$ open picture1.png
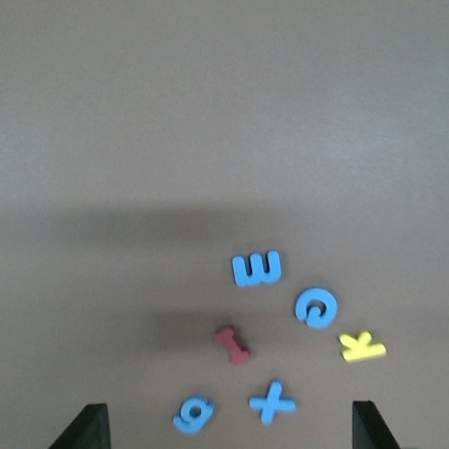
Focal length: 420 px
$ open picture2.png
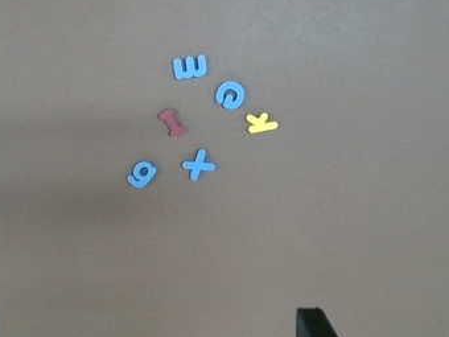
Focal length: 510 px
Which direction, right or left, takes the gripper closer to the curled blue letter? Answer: Left
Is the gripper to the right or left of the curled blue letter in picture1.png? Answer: Left
